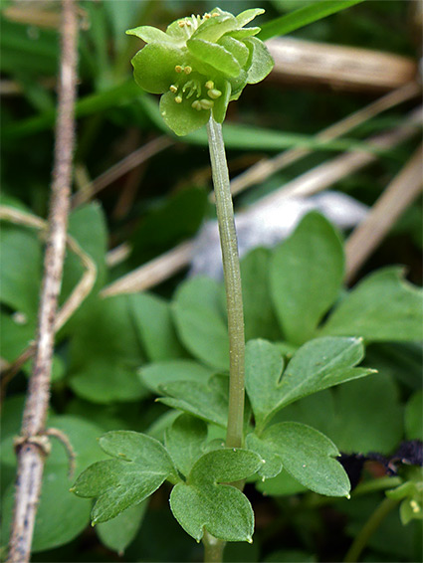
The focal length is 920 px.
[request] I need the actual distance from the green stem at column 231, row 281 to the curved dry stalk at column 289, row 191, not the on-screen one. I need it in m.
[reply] 0.033
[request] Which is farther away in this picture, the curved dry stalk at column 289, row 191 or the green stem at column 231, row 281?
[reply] curved dry stalk
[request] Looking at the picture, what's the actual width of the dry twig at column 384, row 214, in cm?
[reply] 0.2
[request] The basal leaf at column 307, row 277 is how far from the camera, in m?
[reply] 0.063
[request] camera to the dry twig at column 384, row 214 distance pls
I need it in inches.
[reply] 3.0
